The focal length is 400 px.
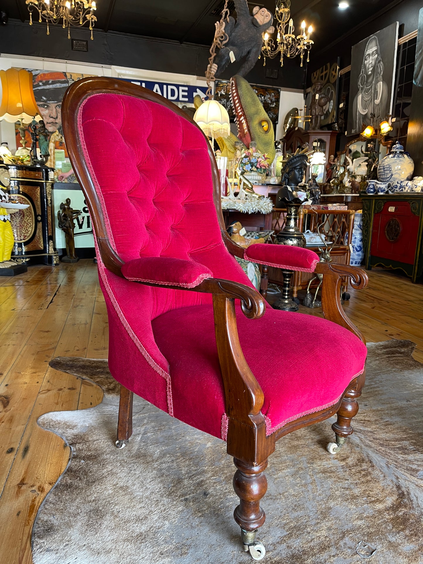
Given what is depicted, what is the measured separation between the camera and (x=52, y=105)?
6.71m

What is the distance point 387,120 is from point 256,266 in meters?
3.59

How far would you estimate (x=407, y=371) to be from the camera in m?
2.00

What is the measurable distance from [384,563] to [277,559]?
245 millimetres

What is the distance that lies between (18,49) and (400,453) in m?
7.87

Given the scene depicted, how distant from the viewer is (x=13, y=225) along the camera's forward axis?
14.2 feet

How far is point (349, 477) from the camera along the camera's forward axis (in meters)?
1.20

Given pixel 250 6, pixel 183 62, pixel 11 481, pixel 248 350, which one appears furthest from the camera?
pixel 183 62

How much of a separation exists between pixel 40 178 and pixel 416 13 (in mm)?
5155

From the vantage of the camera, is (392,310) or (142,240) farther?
(392,310)

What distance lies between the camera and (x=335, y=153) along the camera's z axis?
22.8ft

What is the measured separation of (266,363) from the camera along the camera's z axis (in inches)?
34.7

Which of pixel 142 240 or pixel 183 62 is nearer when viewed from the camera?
pixel 142 240

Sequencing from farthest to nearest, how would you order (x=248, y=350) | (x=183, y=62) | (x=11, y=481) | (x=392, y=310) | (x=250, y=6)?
(x=183, y=62) → (x=250, y=6) → (x=392, y=310) → (x=11, y=481) → (x=248, y=350)

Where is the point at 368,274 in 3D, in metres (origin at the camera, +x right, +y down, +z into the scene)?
(1.89, -0.08, 4.73)

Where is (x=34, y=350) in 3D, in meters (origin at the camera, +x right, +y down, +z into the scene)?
(-0.97, 0.38, 2.16)

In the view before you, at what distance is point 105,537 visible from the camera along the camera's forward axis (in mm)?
961

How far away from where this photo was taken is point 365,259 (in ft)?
17.4

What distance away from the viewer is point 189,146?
1.42 metres

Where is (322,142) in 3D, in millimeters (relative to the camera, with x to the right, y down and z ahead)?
(1945, -2441, 6910)

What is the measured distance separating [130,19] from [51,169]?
3.63 meters

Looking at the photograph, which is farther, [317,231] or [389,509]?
[317,231]

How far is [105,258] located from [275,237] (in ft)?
6.65
